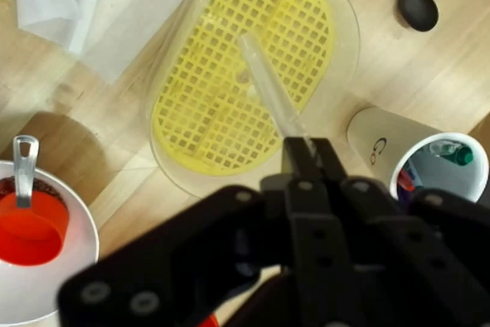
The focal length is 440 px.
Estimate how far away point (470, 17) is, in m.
0.486
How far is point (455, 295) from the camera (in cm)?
7.8
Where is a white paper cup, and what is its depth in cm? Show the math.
Location: (387, 138)
Endpoints: (349, 141), (486, 183)
Apparent span = sqrt((486 - 349)^2 + (183 - 141)^2) = 143 px
Real span: about 13.7 cm
Distance = focal length * real span / apparent span = 440 * 13.7 / 143 = 42.2 cm
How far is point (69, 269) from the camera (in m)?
0.457
